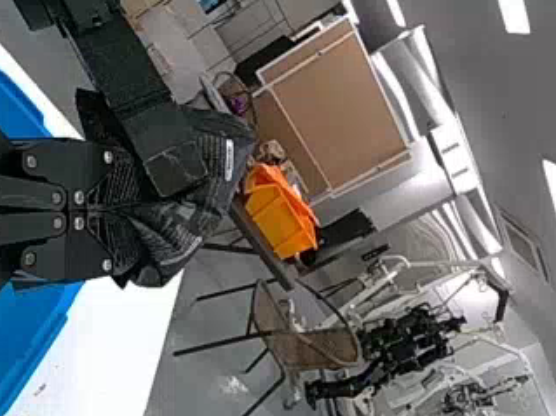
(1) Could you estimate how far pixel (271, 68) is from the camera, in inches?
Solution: 129.7 inches
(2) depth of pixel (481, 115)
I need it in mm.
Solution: 4007 millimeters
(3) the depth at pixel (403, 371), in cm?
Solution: 297.4 centimeters
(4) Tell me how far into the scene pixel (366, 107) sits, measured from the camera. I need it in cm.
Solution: 349.9 centimeters
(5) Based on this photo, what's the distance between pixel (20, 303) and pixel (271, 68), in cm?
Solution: 320.7 centimeters
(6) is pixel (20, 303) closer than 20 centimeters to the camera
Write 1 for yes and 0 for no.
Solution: 0
